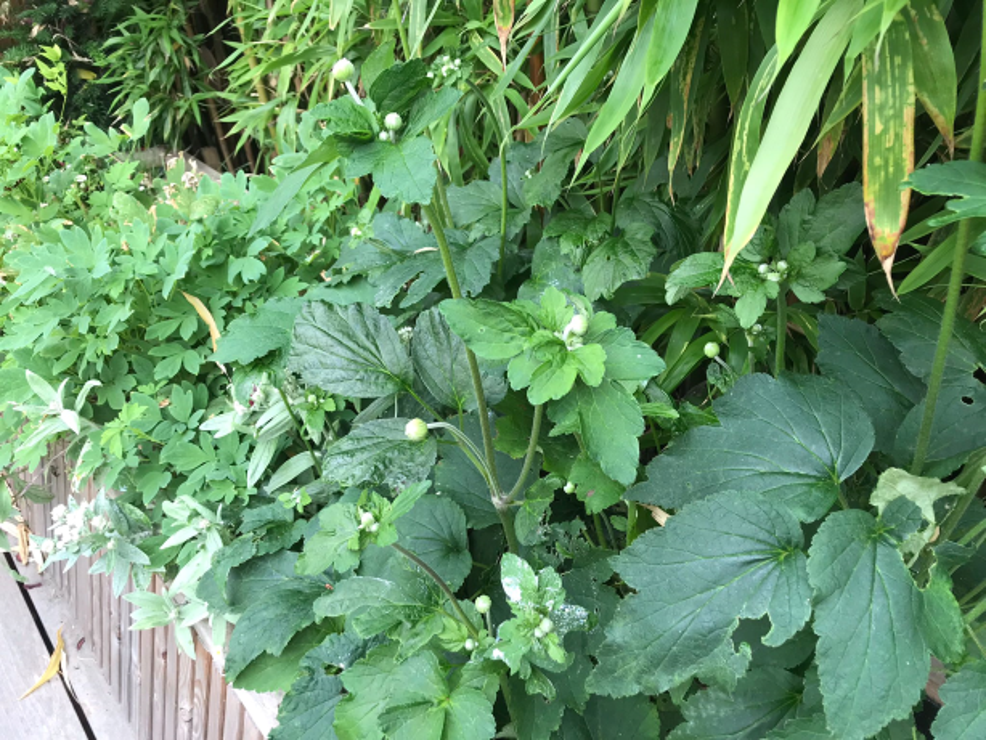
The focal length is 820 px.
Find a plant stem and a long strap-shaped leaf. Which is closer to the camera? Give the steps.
Plant stem: at (476, 384), depth ≈ 41.8 cm
Long strap-shaped leaf: at (885, 140), depth ≈ 36.9 cm
Depths: 36.9 < 41.8
Closer: long strap-shaped leaf
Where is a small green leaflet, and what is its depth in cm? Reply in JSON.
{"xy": [768, 448], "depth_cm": 41.1}
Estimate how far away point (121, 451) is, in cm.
60.9
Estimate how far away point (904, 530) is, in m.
0.35
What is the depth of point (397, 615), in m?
0.40
